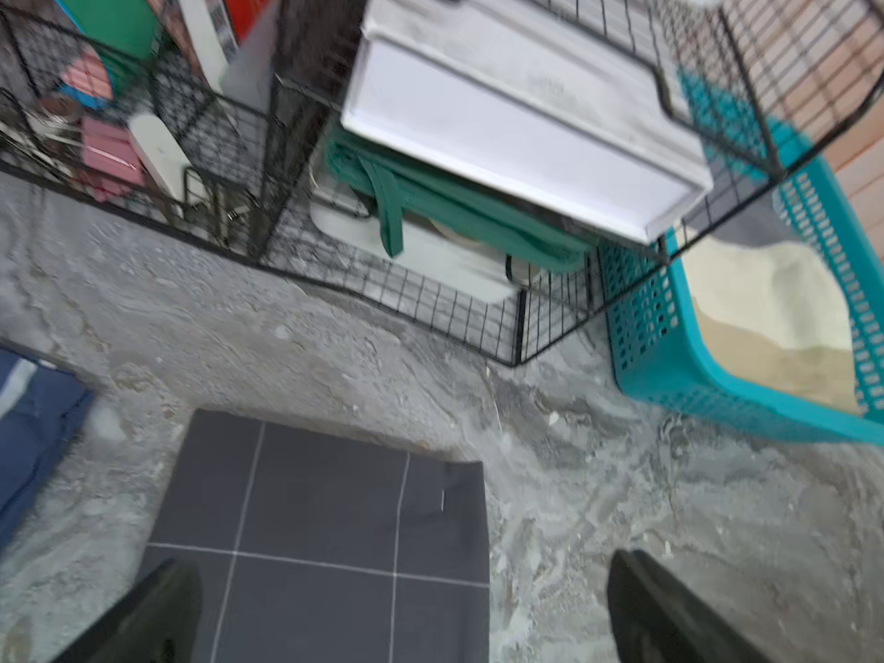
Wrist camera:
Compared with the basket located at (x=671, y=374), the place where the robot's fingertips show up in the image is lower.
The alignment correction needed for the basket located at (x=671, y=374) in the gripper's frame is 7.5 inches right and 3.7 inches down.
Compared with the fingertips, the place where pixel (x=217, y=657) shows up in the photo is lower.
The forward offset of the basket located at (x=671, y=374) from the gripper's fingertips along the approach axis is 8.1 inches.
